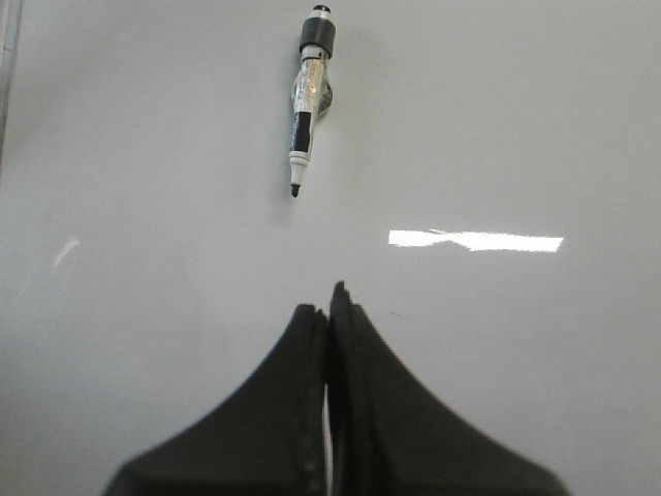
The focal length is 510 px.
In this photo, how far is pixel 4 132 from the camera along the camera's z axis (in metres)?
0.38

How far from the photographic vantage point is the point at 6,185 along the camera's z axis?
0.38 meters

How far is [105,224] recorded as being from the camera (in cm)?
37.1

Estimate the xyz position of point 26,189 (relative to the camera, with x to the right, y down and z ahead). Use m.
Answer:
(-0.224, -0.026, 0.376)

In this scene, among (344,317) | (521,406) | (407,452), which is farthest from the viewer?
(521,406)

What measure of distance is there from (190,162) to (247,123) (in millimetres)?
51

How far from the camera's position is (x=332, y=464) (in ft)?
0.30

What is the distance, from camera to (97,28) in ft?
1.27

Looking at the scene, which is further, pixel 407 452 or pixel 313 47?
pixel 313 47

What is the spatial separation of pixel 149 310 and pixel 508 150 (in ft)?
0.93

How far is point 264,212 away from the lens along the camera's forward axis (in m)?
0.37

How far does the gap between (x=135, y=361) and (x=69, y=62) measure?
0.23 meters

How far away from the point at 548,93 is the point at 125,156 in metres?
0.31

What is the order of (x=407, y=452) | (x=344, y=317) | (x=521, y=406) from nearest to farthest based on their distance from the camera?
1. (x=407, y=452)
2. (x=344, y=317)
3. (x=521, y=406)

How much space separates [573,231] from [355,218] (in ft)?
0.50

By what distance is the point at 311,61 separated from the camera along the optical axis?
0.35 m

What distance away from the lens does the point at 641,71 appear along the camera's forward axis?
36.7 centimetres

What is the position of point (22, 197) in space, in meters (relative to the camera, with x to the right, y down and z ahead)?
(-0.227, -0.020, 0.375)

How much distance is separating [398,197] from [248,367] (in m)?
0.16

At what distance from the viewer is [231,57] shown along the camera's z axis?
1.254ft

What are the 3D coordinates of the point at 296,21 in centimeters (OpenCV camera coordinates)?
(-2.6, -15.4, 38.4)

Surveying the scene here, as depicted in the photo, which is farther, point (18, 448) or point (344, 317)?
point (18, 448)
